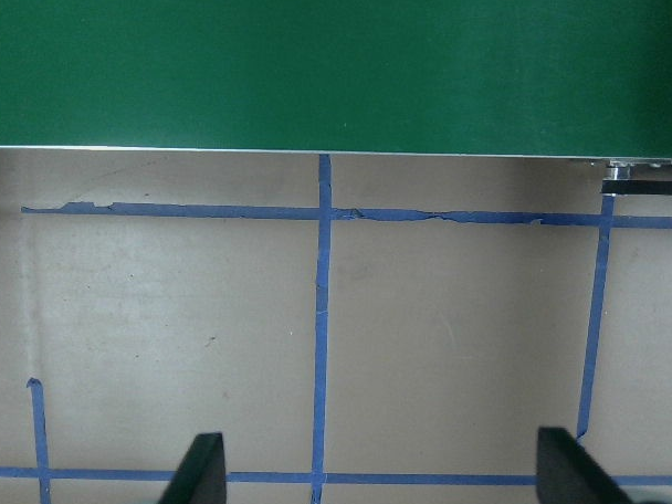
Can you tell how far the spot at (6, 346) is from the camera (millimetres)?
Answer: I'd say 445 millimetres.
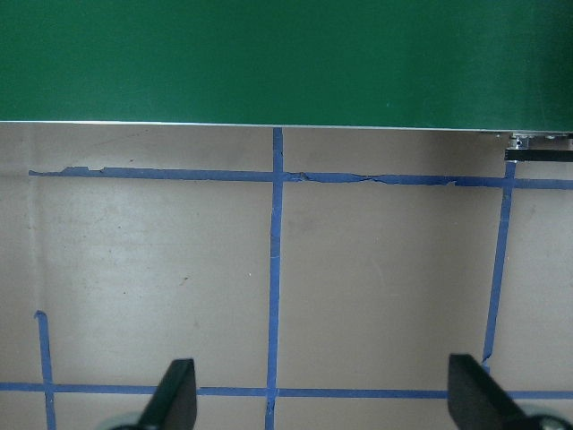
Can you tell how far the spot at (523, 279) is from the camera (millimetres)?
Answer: I'd say 448 millimetres.
